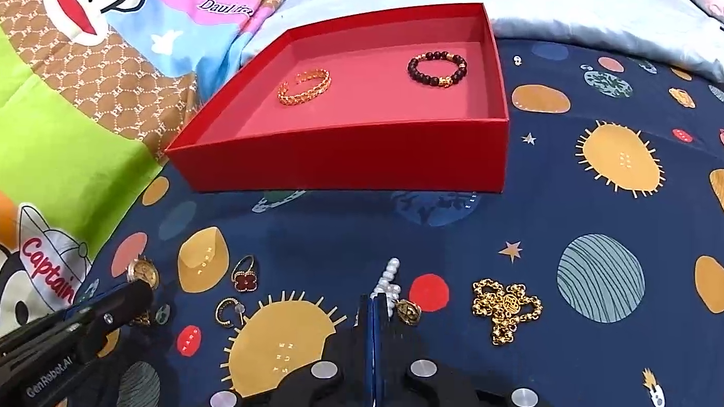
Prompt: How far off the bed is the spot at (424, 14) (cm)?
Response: Its height is 3.7 cm.

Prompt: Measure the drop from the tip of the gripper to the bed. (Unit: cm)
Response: I'd estimate 1.7 cm.

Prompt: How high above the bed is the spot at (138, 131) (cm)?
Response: It's 4.3 cm up.

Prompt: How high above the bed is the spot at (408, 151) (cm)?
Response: It's 3.3 cm up.

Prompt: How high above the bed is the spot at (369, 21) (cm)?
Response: Its height is 3.7 cm.

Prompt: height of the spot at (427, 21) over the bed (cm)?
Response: It's 2.9 cm up.

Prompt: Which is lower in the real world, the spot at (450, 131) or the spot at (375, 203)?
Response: The spot at (375, 203) is lower.

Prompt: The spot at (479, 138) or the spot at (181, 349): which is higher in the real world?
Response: The spot at (479, 138) is higher.

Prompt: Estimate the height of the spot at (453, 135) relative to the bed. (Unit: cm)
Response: It's 4.3 cm up.

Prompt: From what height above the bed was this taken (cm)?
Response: The camera is at 13.8 cm.

